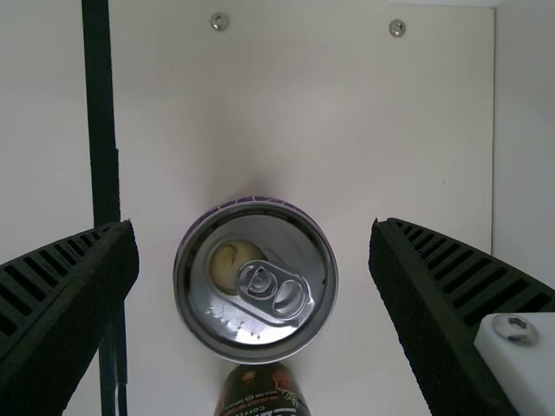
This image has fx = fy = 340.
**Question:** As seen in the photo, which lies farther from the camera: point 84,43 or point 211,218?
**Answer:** point 84,43

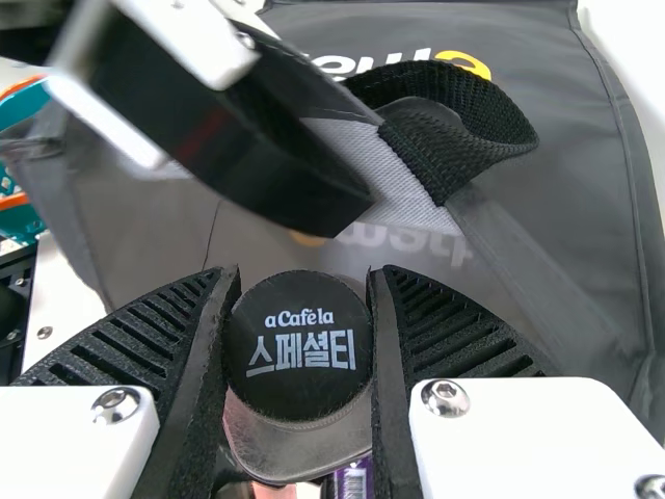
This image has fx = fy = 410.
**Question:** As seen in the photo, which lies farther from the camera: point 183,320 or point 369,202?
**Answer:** point 369,202

